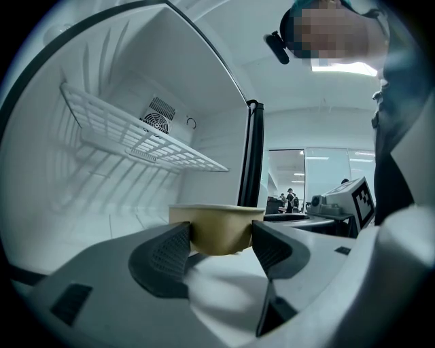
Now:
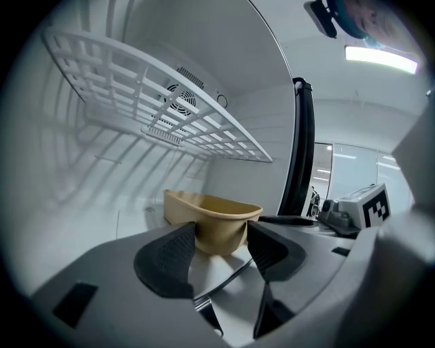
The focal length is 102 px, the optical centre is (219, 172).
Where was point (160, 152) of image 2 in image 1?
[141, 168]
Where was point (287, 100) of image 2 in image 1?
[240, 121]
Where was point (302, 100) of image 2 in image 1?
[254, 119]
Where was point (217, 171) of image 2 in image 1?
[188, 182]
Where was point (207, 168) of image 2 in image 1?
[180, 180]
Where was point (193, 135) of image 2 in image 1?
[165, 155]
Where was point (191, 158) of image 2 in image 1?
[166, 172]
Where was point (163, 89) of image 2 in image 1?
[141, 131]
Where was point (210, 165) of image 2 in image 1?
[182, 177]
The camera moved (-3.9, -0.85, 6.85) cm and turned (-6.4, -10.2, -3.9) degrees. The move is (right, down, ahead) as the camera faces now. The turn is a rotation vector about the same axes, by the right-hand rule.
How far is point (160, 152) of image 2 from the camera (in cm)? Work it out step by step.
Same point in image 1: (141, 168)
Lens distortion: too large to triangulate
Depth by eye ~ 21.0 cm
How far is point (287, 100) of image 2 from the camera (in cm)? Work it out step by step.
Same point in image 1: (240, 121)
Lens distortion: too large to triangulate
Depth by eye ~ 20.6 cm
